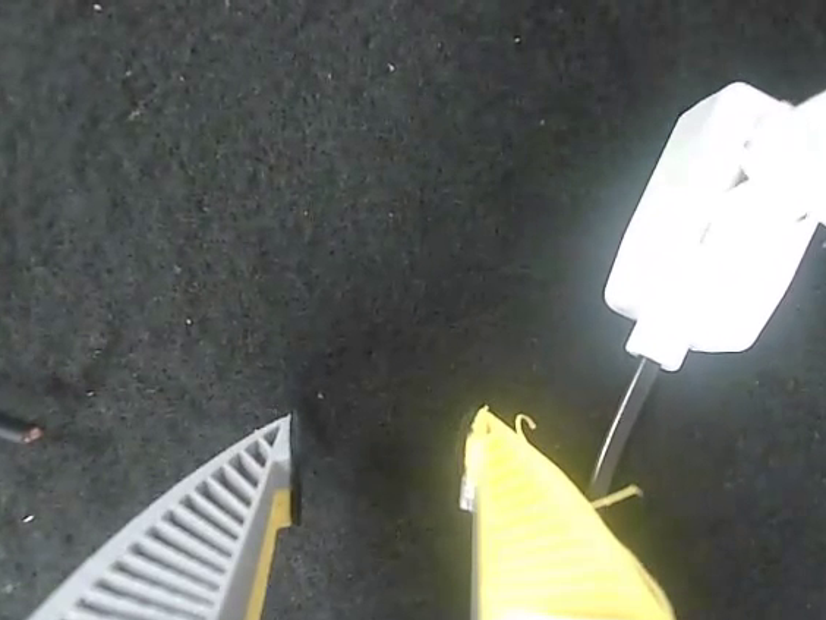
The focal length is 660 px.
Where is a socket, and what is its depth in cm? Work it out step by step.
Location: (712, 220)
Endpoints: (672, 371), (797, 106)
Span in the image = sqrt((797 - 672)^2 + (371 - 106)^2) = 293 px
Real span ≈ 5.4 cm
Distance from the camera = focal length * real span / span in the image = 660 * 5.4 / 293 = 12.2 cm
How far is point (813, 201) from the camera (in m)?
0.123
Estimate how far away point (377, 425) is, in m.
0.144
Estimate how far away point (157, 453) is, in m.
0.140
